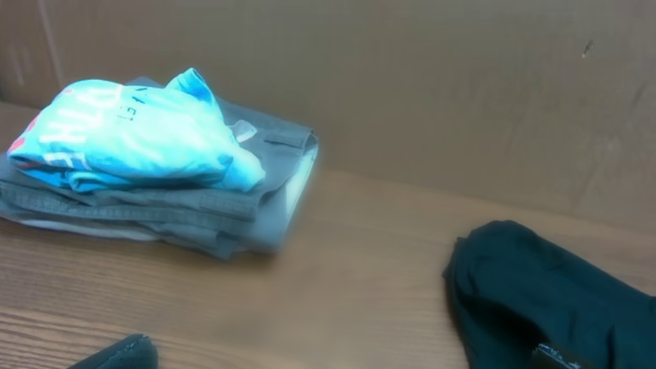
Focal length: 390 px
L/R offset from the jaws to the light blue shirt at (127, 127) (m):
left by 0.193
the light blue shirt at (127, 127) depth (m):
0.344
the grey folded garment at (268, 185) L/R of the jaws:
left
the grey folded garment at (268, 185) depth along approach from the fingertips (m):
0.276
